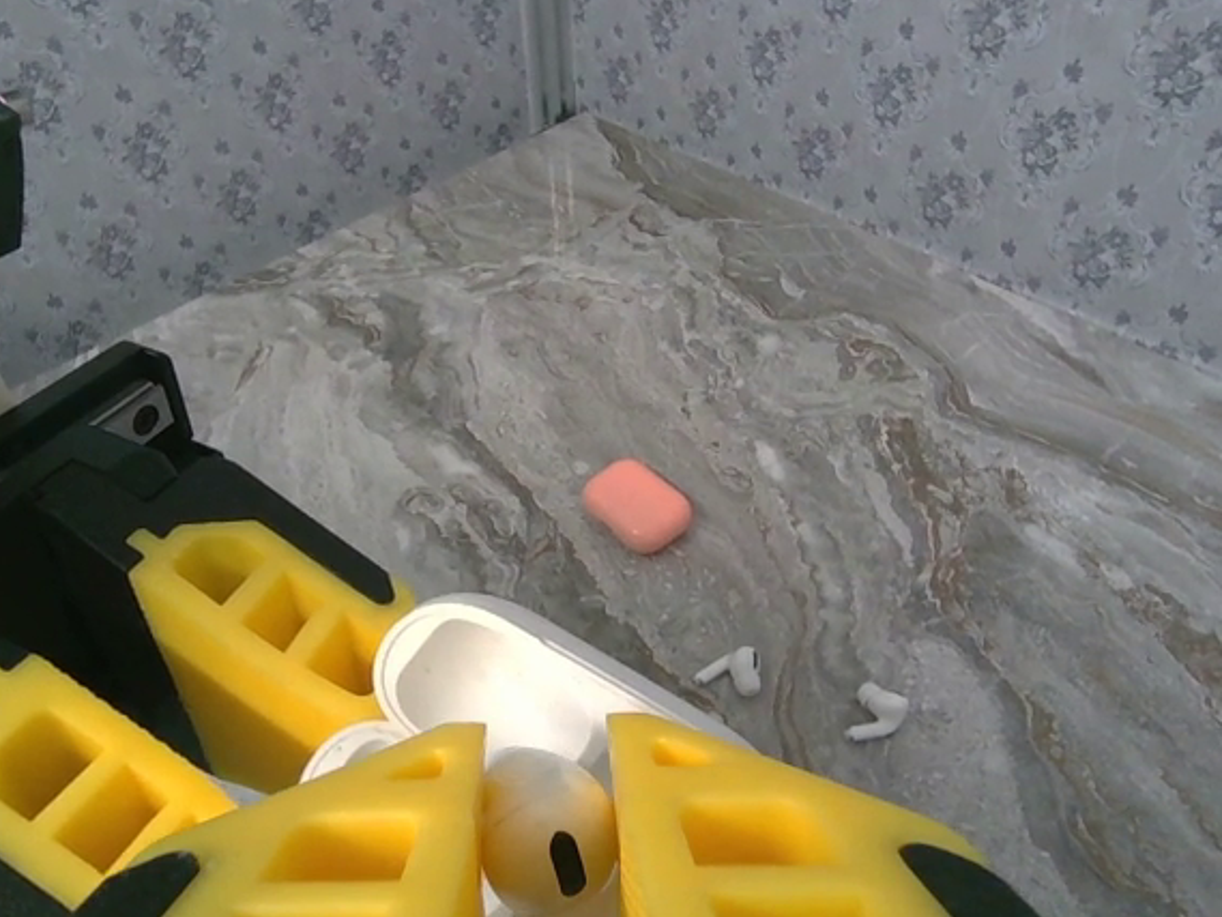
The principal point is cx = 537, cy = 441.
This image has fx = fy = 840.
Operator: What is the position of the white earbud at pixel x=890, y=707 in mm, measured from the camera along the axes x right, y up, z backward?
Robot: 162, -123, -384
